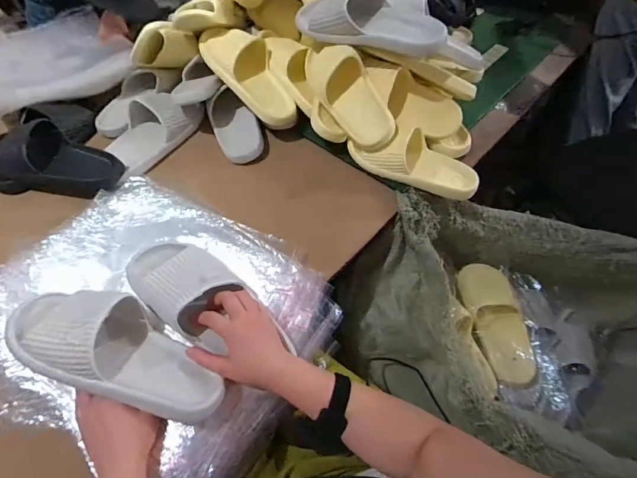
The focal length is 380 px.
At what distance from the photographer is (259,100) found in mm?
786

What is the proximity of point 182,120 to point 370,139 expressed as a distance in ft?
1.357

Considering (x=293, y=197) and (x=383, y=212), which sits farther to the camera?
(x=293, y=197)

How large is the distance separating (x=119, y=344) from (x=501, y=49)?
1.225 m

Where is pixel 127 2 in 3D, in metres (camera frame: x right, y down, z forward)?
(-0.545, -0.677, 1.096)

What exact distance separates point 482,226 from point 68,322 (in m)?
0.743

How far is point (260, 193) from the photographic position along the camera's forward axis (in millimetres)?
805

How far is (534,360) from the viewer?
74.8cm

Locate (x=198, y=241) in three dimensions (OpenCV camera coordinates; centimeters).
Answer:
(-19.1, 0.3, 61.0)

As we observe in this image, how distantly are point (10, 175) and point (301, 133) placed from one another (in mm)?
568

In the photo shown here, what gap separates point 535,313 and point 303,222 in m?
0.533

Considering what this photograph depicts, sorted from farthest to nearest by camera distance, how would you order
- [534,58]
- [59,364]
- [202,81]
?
[534,58] > [202,81] > [59,364]

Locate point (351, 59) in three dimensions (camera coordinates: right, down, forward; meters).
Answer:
(0.060, -0.326, 0.697)

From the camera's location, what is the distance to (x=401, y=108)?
2.544ft

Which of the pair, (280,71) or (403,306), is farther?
(280,71)

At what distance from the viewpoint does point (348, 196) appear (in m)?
0.754

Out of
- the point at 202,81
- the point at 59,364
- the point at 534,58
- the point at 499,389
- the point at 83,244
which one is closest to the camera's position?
the point at 59,364

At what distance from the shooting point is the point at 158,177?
79.2 cm

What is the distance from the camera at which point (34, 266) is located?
0.592 meters

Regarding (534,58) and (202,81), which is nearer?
(202,81)

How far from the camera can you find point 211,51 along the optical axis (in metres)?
0.793

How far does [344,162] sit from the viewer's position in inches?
30.41

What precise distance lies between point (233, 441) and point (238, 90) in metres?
0.628
